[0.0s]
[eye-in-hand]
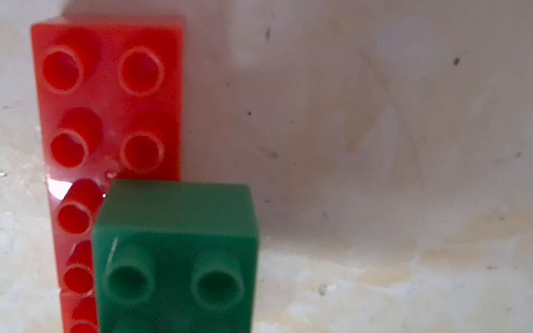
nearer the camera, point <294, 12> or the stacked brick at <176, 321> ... the stacked brick at <176, 321>
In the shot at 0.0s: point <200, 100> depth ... 0.11 meters
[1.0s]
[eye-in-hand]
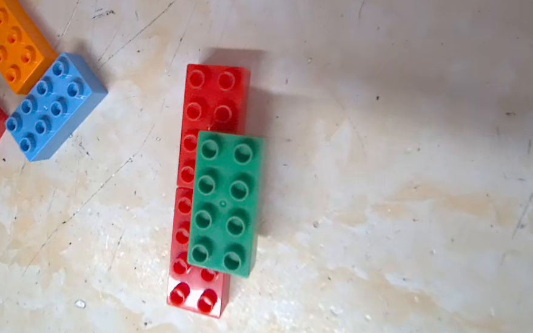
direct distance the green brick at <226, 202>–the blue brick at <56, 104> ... 0.12 meters
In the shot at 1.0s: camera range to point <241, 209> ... 0.20 meters
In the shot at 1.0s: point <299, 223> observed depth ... 0.24 meters
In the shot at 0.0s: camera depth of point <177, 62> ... 0.08 meters
